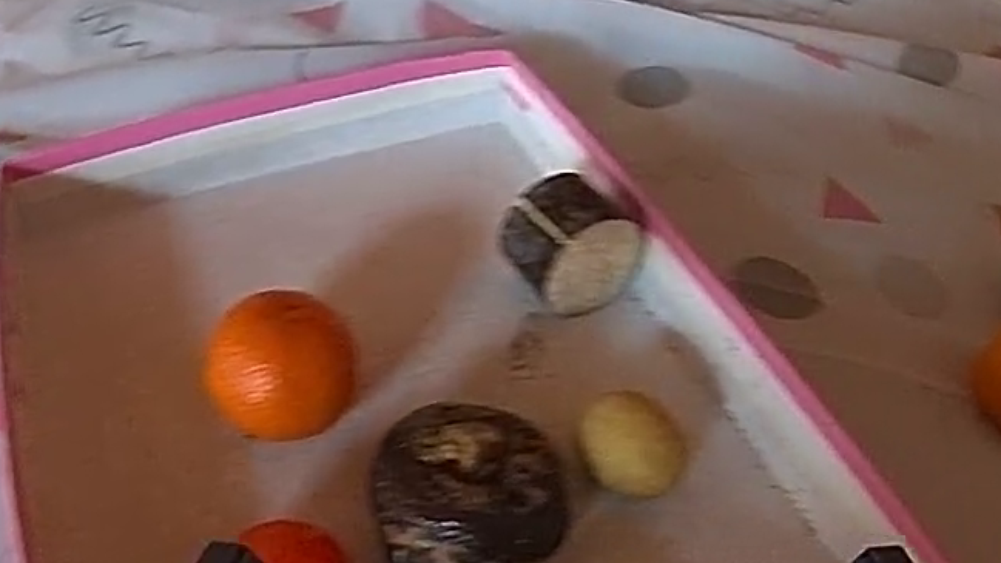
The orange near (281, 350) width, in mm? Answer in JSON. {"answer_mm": 38}
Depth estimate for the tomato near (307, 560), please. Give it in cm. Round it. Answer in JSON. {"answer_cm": 19}
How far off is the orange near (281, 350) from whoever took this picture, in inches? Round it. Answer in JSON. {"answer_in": 9}
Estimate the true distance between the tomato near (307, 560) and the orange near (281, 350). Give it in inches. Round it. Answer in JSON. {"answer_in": 2}
